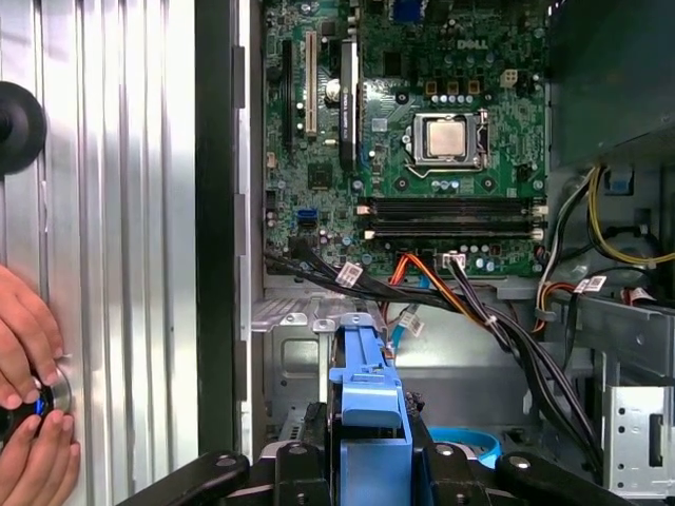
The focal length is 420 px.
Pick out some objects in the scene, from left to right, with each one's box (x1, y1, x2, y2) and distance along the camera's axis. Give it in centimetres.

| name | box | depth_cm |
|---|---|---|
| open metal computer case | [0, 0, 675, 506] | 38.8 |
| green computer motherboard | [265, 0, 546, 276] | 36.4 |
| black cable bundle | [266, 244, 602, 479] | 28.3 |
| yellow cable | [589, 168, 675, 265] | 34.3 |

